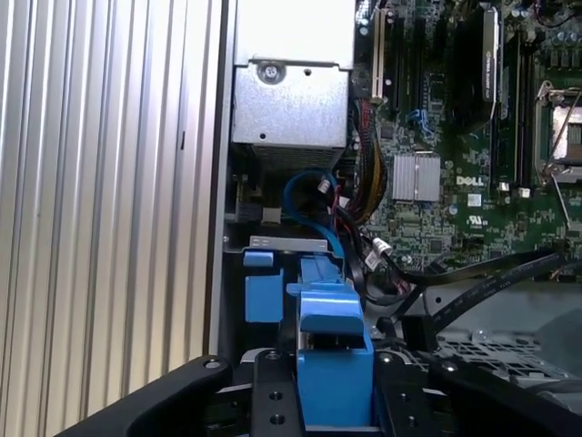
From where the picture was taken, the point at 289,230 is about 9.9 inches away.
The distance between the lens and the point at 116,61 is 14.2 inches.
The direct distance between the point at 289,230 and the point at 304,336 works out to 5.4 inches.
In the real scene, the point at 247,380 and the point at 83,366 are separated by 12.4 inches, point to point.
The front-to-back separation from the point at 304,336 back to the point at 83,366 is 9.0 inches.
